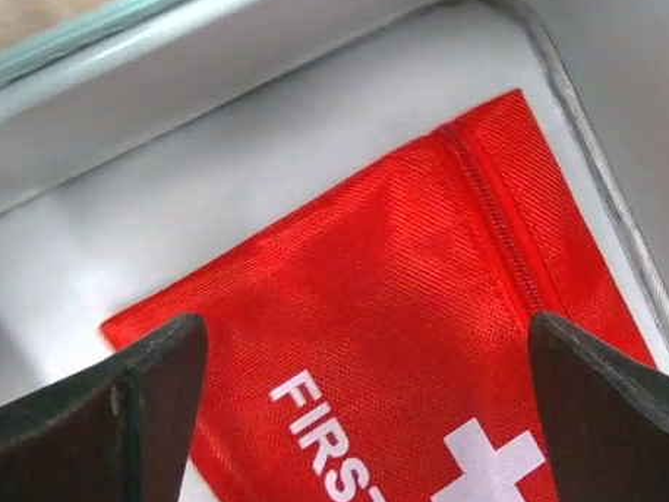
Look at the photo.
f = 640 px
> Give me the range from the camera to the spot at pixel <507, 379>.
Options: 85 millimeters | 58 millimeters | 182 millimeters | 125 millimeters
182 millimeters
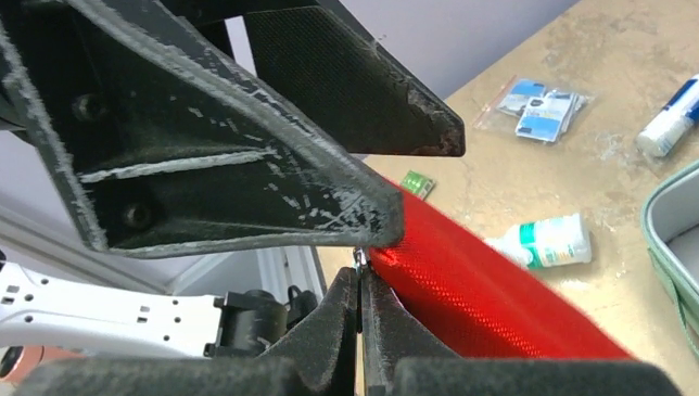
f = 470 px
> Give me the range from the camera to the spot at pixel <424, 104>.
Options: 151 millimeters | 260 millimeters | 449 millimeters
151 millimeters
